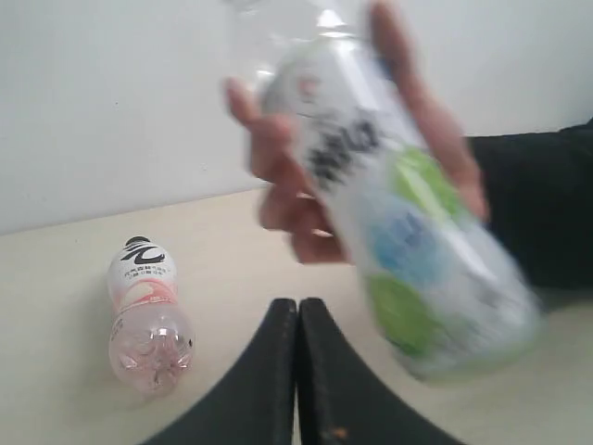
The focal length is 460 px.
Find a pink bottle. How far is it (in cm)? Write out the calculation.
Pixel: (146, 307)
Edges: (113, 317), (185, 316)
Size in pixels = √((185 − 113)² + (317 − 316)²) = 72 px
Actual size ≈ 5.5 cm
Distance from the camera = focal length × actual size ÷ size in pixels = 460 × 5.5 ÷ 72 = 35.1 cm
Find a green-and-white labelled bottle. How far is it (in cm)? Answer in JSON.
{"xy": [398, 223], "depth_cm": 13.6}
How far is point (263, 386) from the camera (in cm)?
7.7
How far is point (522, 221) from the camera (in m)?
0.295
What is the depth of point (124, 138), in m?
0.641
